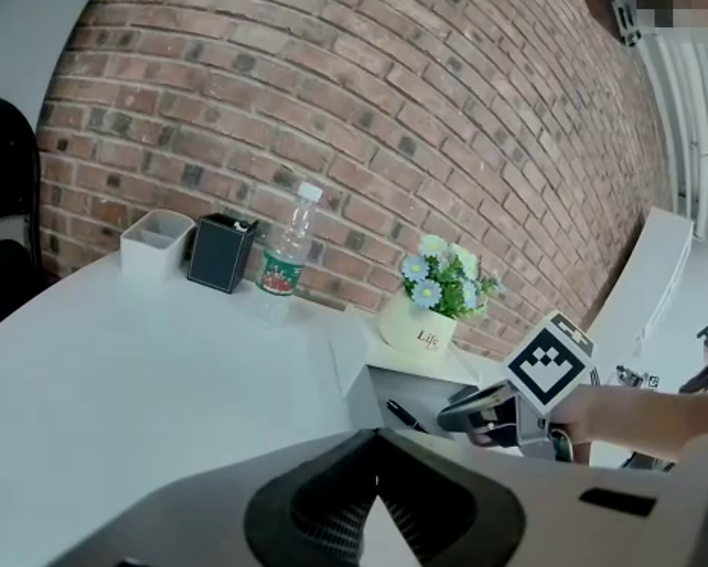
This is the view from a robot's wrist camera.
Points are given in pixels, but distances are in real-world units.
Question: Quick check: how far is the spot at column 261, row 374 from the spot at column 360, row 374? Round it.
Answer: Approx. 13 centimeters

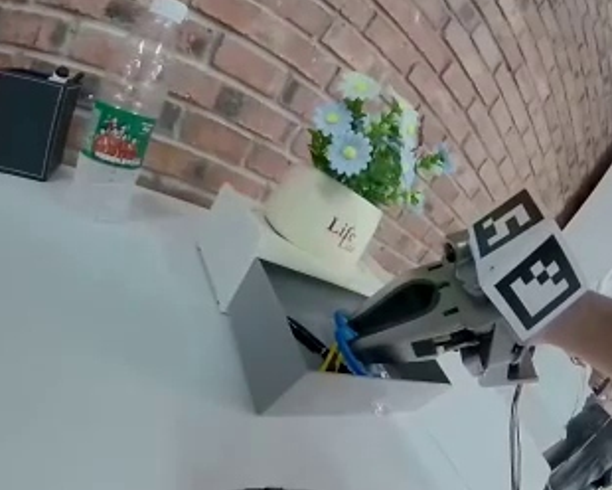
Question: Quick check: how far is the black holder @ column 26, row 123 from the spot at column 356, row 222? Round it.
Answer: Approx. 38 centimeters

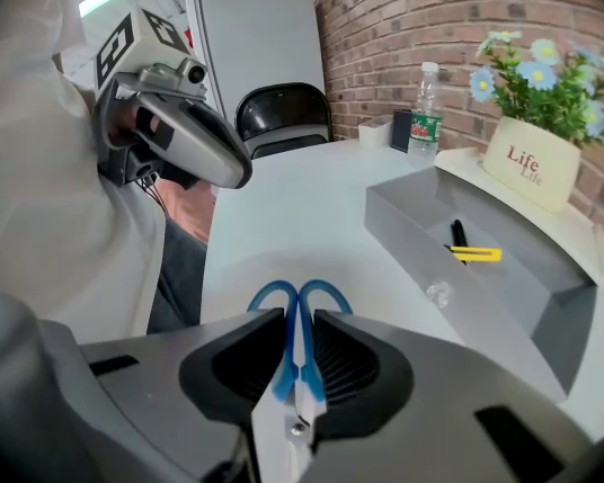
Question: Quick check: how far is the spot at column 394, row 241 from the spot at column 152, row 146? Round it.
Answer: Approx. 23 centimeters

